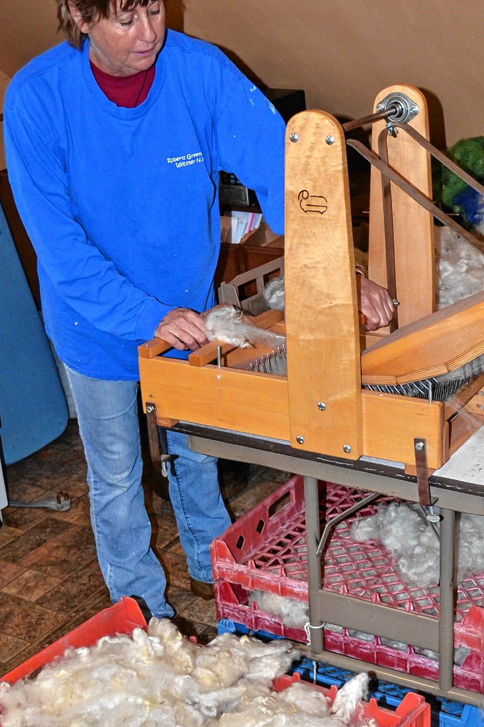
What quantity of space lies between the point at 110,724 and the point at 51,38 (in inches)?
115

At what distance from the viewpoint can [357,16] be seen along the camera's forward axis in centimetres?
320

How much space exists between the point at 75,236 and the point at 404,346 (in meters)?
0.71

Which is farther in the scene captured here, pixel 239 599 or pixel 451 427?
pixel 239 599

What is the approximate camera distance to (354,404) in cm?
183

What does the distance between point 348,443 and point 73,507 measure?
5.64ft

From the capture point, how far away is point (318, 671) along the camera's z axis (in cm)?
245

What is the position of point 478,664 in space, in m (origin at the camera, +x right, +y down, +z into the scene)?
(0.47, 0.60, 2.12)

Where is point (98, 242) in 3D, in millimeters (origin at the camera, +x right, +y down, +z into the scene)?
(-301, -252, 2322)

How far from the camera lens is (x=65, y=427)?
12.7ft

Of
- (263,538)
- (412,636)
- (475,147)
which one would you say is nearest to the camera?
(412,636)

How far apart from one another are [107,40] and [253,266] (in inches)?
61.0

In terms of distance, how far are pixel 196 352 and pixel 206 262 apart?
0.48 metres

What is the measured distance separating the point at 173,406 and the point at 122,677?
515 millimetres

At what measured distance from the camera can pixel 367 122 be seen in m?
1.92

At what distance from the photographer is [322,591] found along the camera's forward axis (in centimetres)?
224

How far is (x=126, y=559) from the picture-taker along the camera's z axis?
2.62 m

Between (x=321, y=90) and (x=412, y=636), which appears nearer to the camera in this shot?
(x=412, y=636)

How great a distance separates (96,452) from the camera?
2.53 m

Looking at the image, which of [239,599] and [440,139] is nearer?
[239,599]

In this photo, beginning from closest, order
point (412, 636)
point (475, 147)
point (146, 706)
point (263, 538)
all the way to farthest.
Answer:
point (146, 706) → point (412, 636) → point (263, 538) → point (475, 147)

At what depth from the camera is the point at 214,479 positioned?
275cm

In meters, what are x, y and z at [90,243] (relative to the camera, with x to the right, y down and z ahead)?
(-0.31, -0.24, 2.24)
